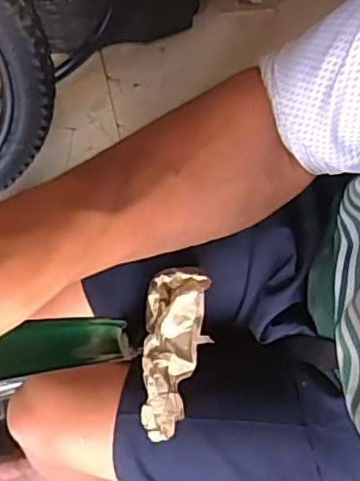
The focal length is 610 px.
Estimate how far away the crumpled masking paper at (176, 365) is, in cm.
53.4
